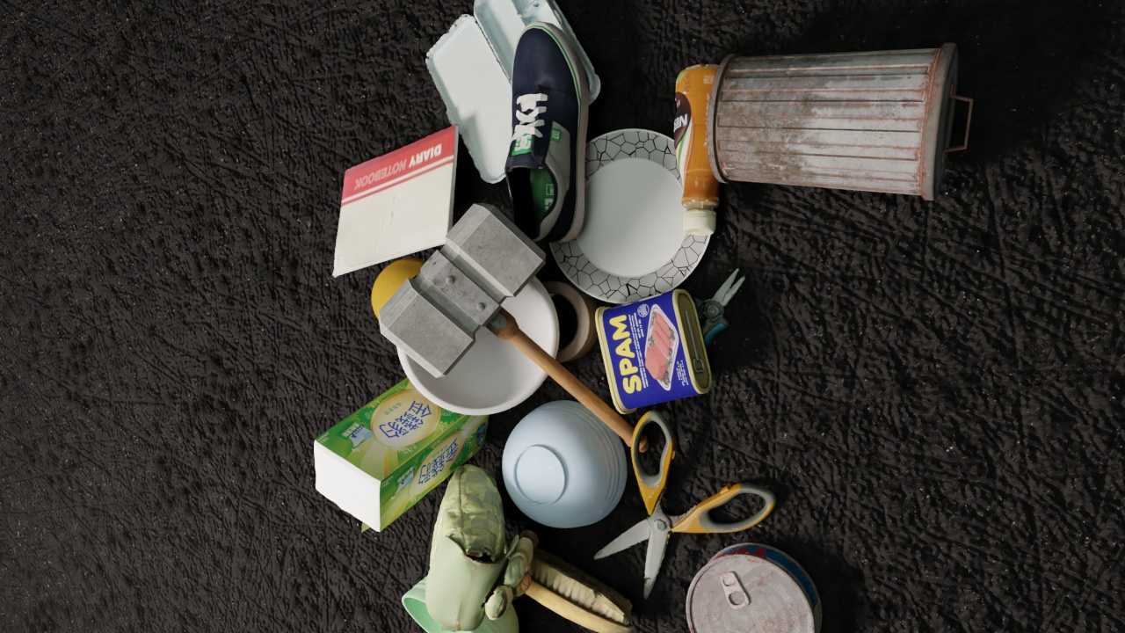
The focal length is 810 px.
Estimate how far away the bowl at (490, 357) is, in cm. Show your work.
Edge pixels: (411, 383), (555, 309)
Physical span across the view ≈ 18.1 cm
Span in pixels = √((555 - 411)² + (383 - 309)²) = 162 px
Distance = focal length · physical span / span in pixels = 810 · 18.1 / 162 = 90.5 cm
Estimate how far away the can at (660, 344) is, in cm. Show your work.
Edge pixels: (642, 299), (667, 402)
Physical span across the view ≈ 11.0 cm
Span in pixels = √((667 - 642)² + (402 - 299)²) = 106 px
Distance = focal length · physical span / span in pixels = 810 · 11.0 / 106 = 84.1 cm
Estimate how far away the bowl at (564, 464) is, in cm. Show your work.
Edge pixels: (565, 400), (566, 528)
Physical span across the view ≈ 14.5 cm
Span in pixels = √((566 - 565)² + (528 - 400)²) = 128 px
Distance = focal length · physical span / span in pixels = 810 · 14.5 / 128 = 91.8 cm
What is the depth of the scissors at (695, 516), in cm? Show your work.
Edge pixels: (636, 425), (767, 516)
Physical span across the view ≈ 17.2 cm
Span in pixels = √((767 - 636)² + (516 - 425)²) = 160 px
Distance = focal length · physical span / span in pixels = 810 · 17.2 / 160 = 87.1 cm
